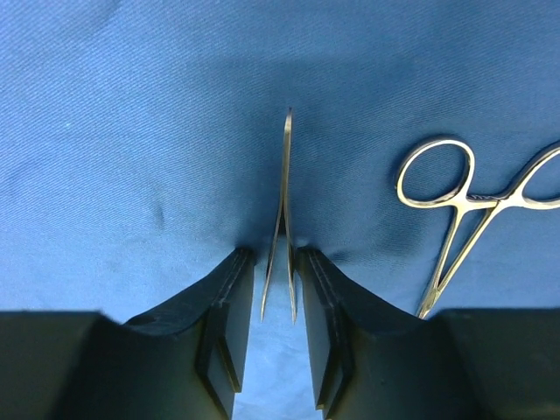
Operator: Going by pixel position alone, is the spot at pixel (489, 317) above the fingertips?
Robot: no
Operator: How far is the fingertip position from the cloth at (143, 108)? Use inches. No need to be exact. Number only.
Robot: 3
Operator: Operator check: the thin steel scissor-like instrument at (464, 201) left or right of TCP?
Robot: right
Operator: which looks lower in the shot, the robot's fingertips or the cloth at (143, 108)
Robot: the robot's fingertips
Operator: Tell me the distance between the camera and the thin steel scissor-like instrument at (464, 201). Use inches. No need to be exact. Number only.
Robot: 5
